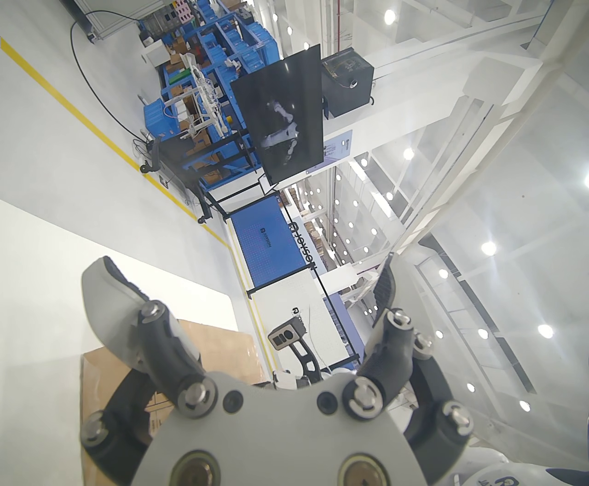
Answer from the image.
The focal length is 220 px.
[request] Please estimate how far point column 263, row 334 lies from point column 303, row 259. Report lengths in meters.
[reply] Roughly 1.273 m.
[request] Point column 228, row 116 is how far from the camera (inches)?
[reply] About 127.3 in.
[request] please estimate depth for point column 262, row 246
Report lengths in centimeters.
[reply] 369.8 cm, roughly.
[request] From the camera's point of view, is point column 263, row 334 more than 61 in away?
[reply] yep
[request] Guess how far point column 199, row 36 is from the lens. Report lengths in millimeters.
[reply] Estimated at 4036 mm.
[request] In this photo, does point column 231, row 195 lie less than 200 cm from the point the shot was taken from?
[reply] nope
